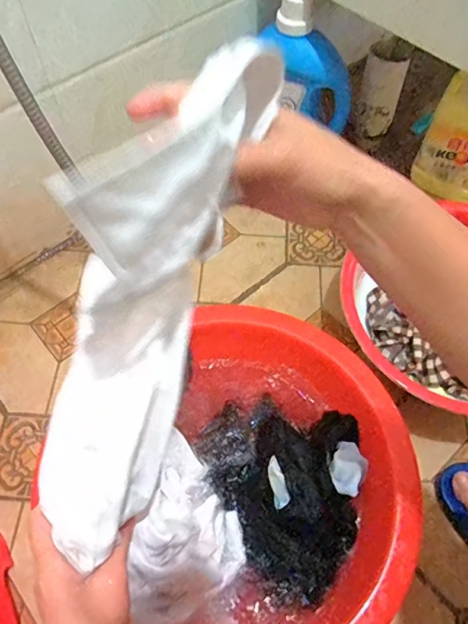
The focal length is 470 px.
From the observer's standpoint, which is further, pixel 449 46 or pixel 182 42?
pixel 182 42

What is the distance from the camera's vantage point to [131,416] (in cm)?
29.6

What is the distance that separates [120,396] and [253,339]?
0.386m

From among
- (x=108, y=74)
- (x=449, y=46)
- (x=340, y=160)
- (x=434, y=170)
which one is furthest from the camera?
(x=434, y=170)

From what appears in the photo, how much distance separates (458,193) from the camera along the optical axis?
0.857 metres

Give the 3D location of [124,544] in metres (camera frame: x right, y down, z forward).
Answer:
(-0.079, 0.168, 0.340)

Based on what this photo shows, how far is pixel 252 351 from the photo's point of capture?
678 millimetres

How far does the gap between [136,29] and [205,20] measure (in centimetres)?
11.2

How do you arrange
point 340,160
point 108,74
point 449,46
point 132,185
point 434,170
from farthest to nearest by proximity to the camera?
point 434,170
point 108,74
point 449,46
point 340,160
point 132,185

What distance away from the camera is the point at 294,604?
0.534 metres

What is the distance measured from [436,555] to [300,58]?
2.516 ft

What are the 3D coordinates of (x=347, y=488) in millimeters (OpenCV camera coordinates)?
(130, 202, 543)

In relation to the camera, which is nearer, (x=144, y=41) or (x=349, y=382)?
(x=349, y=382)

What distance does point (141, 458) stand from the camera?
32.8 centimetres

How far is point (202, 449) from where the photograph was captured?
0.634 metres

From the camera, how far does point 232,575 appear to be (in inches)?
21.61

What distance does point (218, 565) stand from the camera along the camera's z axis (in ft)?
1.798

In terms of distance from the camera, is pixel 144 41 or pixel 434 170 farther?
pixel 434 170

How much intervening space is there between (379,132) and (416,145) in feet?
0.249

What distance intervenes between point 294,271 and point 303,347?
0.779ft

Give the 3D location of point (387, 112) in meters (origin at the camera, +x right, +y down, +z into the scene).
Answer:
(0.292, -0.378, 0.896)

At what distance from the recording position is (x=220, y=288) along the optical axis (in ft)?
2.705

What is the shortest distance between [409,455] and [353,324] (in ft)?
0.612
